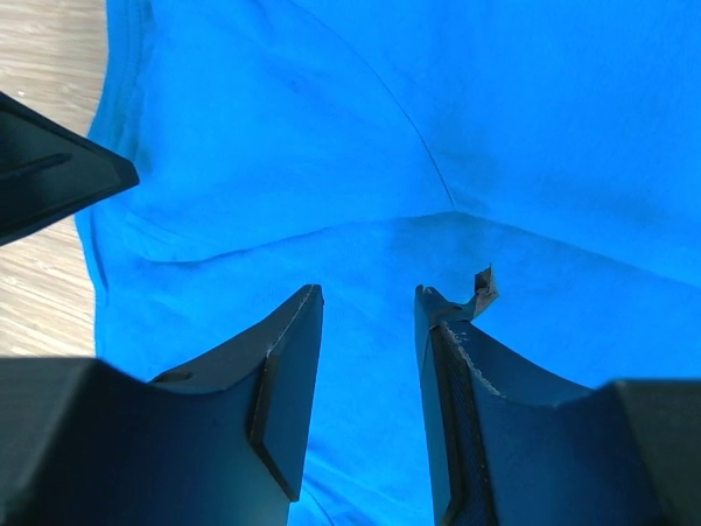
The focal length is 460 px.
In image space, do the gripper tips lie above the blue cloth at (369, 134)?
No.

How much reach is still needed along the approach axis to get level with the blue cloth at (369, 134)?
The blue cloth at (369, 134) is 0.087 m ahead.

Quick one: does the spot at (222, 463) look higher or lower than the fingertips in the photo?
In the photo, the spot at (222, 463) appears lower than the fingertips.

